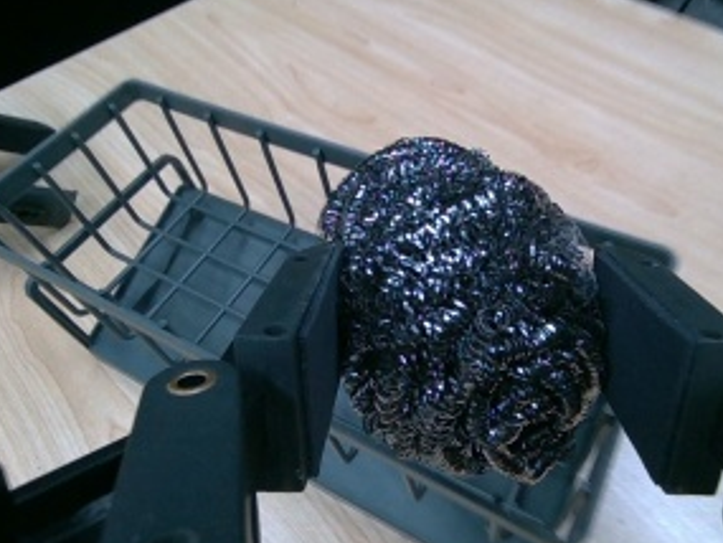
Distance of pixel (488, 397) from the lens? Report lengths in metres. About 0.087m.
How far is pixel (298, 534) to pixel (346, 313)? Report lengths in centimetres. About 15.9cm apart.
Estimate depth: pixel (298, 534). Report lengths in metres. Close to 0.223m.
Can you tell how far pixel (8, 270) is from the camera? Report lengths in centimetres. Around 33.7cm.
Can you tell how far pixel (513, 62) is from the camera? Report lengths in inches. The depth is 15.2in.
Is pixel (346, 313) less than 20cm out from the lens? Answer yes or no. Yes.
